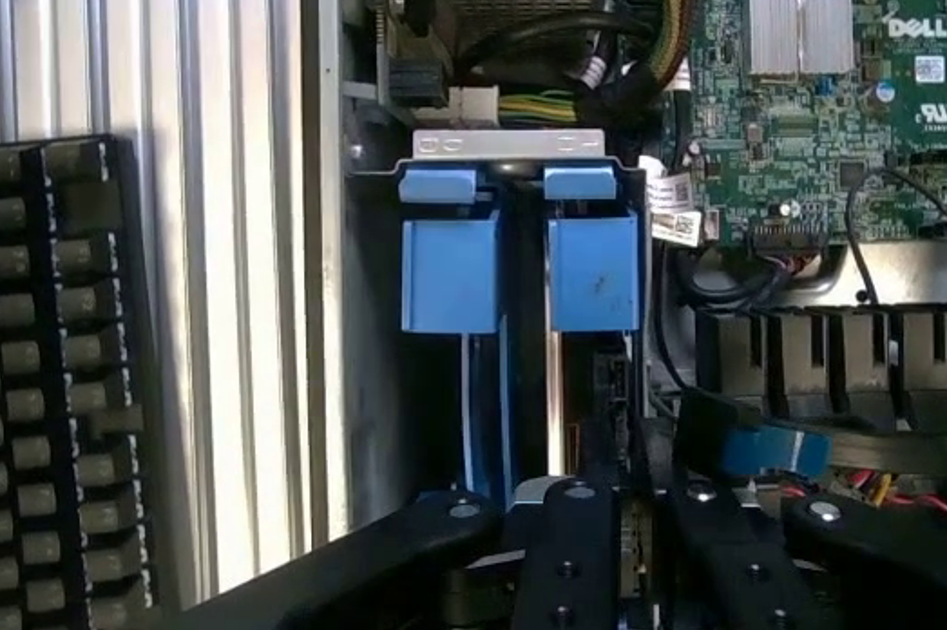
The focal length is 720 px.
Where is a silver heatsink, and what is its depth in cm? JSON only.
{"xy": [799, 15], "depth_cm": 29.9}
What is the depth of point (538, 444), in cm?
21.1
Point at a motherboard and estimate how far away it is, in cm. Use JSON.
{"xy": [891, 28], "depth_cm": 31.0}
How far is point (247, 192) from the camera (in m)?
0.326
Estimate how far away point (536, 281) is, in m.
0.200
